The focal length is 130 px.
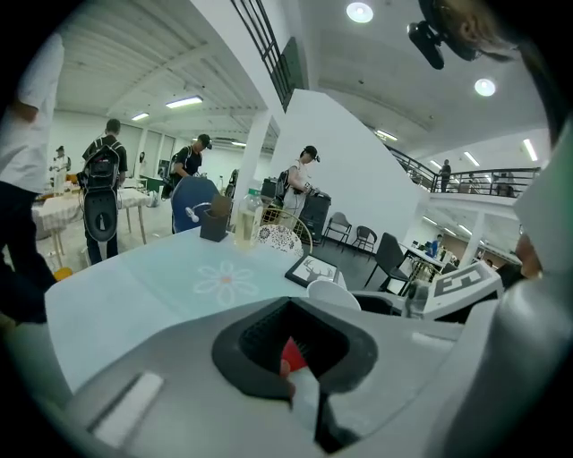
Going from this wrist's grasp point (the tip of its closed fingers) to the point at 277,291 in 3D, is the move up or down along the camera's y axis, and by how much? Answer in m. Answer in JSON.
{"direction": "down", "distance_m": 0.097}

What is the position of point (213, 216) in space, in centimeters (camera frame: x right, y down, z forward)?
(-26.0, -4.8, 43.7)

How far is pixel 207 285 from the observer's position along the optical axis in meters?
0.261

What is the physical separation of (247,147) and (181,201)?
2005mm

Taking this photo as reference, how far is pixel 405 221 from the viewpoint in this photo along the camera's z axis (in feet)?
8.945

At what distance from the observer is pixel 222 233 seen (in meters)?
0.473

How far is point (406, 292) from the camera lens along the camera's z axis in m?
1.204

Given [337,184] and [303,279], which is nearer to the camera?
[303,279]

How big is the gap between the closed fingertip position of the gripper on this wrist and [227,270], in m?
0.284

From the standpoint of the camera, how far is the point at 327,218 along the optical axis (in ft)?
9.964

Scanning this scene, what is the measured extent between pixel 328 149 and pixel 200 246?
125.89 inches

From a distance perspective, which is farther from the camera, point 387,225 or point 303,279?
point 387,225

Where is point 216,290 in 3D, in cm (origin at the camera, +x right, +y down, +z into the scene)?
(-15.5, 13.0, 26.0)

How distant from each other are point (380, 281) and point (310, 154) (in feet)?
7.389

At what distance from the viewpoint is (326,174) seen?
282.7cm

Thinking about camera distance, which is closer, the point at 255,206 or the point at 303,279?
the point at 303,279

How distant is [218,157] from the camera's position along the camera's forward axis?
460.0cm

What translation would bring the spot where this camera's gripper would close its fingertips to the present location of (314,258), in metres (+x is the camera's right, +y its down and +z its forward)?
(0.097, 0.058, 0.408)

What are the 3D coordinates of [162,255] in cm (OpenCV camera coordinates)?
(-33.6, 6.7, 28.3)

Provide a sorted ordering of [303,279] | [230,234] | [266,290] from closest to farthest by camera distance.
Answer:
[266,290] → [303,279] → [230,234]

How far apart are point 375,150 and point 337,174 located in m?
1.117

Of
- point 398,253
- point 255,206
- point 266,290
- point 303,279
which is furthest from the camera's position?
point 398,253

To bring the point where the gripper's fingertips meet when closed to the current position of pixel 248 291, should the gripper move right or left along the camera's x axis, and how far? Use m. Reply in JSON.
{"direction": "left", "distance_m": 0.099}

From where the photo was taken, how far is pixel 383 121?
3991mm

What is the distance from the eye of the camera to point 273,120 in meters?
2.404

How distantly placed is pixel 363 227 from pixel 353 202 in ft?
2.032

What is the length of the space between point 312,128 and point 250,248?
3334 mm
